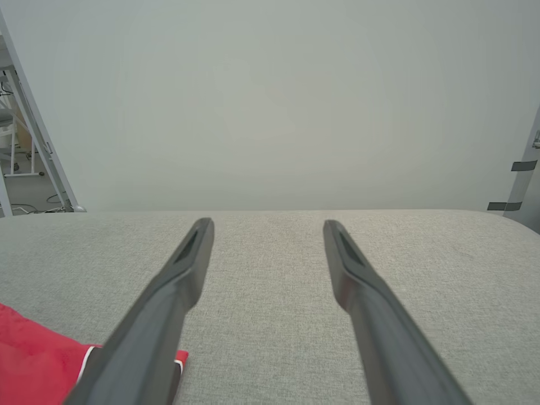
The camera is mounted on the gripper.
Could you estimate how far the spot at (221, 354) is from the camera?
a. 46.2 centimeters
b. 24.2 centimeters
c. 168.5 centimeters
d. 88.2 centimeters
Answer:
b
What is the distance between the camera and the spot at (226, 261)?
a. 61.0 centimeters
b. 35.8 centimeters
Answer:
b
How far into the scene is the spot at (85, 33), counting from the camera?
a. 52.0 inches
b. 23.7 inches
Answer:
b
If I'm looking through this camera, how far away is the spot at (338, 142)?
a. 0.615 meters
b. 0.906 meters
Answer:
a
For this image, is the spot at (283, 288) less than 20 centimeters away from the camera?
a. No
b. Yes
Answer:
a
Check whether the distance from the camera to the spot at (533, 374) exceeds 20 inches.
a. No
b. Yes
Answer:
a
